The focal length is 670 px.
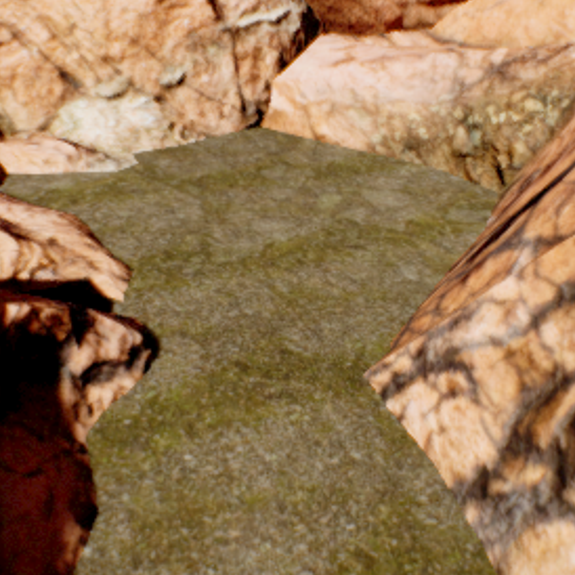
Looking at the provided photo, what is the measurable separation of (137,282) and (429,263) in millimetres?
4971

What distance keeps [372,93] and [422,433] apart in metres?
10.0

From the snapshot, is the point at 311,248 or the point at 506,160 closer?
the point at 311,248

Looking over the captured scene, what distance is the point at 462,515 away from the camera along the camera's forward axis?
23.7ft

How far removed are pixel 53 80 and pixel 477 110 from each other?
9.21m

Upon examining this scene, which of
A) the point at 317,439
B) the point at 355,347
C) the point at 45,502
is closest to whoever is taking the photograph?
the point at 45,502

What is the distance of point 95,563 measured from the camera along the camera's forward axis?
643cm

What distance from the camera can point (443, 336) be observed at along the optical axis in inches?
318

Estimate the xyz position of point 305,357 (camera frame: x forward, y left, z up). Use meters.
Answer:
(9.22, -0.27, -0.94)

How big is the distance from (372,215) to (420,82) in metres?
4.61

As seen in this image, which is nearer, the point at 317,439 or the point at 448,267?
the point at 317,439

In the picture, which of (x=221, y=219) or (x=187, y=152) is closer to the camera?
(x=221, y=219)

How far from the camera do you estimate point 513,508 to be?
6737mm

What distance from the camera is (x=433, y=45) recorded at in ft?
60.6

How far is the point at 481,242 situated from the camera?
424 inches

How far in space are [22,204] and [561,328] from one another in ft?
29.6

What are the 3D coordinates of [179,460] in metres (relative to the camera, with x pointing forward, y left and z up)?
(7.51, 1.15, -1.87)

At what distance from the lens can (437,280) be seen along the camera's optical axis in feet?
37.0

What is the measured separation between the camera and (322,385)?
8757 mm

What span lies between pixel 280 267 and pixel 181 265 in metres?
1.60

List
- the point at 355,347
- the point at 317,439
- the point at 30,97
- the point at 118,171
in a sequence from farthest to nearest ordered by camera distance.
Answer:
1. the point at 30,97
2. the point at 118,171
3. the point at 355,347
4. the point at 317,439

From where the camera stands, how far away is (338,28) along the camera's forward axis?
61.3 ft

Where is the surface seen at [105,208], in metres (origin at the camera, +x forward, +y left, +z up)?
(12.19, 3.21, 1.44)
